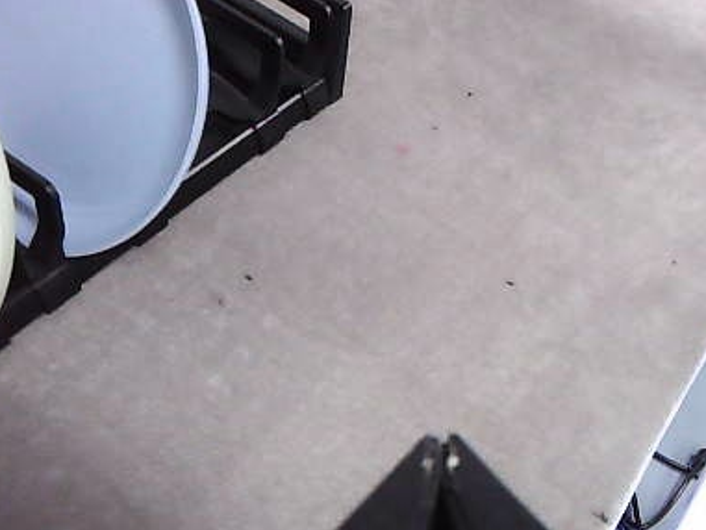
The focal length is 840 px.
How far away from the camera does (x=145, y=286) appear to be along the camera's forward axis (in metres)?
0.51

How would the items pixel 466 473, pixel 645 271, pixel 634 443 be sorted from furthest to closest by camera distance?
pixel 645 271
pixel 634 443
pixel 466 473

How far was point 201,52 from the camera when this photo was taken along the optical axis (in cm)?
44.8

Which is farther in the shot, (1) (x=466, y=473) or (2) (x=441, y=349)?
(2) (x=441, y=349)

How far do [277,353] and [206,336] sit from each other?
0.133 ft

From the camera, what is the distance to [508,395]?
18.85 inches

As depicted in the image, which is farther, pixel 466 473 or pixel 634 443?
pixel 634 443

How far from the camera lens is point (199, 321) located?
1.614 feet

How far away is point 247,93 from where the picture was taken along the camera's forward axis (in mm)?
588

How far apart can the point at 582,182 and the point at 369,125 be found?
0.16 meters

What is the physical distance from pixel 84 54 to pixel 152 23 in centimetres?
4.9

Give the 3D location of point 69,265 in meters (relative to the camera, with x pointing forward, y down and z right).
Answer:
(0.484, 0.001, -0.155)

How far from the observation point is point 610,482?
45.0 centimetres

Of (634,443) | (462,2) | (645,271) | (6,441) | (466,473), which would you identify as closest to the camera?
(466,473)

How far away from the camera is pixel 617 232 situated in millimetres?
571

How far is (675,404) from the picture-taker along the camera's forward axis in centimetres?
48.5

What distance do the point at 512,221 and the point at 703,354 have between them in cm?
15.2

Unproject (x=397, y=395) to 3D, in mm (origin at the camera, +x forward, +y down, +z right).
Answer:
(471, 74, 25)

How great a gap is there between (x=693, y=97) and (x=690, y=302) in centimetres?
22.6

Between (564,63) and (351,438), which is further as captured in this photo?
(564,63)

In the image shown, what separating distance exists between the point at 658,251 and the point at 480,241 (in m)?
0.13

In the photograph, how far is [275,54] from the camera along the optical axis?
548 millimetres

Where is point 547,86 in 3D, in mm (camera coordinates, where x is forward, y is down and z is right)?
(666, -143, 155)
